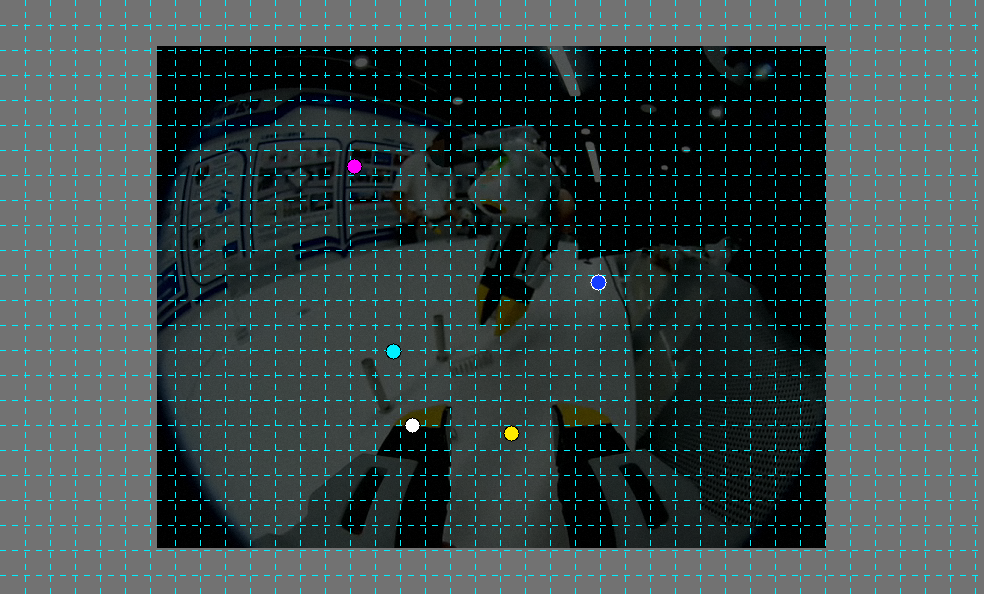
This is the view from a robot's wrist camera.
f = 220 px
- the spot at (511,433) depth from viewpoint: 16.8 cm
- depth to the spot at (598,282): 60.4 cm
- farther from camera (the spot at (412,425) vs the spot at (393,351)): The spot at (393,351)
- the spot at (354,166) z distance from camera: 156.3 cm
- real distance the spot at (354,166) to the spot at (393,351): 233.9 cm
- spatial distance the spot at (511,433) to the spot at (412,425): 11.6 cm
